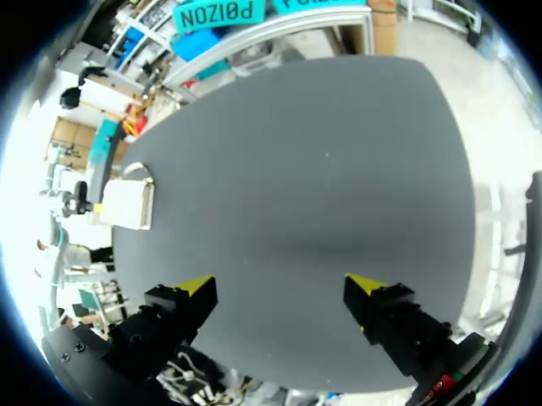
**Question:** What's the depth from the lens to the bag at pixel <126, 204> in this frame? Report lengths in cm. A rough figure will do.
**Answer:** Approximately 38 cm

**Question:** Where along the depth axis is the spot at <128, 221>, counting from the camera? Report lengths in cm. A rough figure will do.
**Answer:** Approximately 37 cm

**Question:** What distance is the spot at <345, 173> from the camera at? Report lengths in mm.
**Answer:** Approximately 245 mm

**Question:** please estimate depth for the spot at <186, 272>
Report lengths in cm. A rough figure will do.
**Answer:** Approximately 34 cm

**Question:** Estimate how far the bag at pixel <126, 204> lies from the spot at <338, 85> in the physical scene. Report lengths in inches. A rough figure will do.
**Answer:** Approximately 23 in

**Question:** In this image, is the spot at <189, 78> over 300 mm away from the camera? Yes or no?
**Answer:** Yes

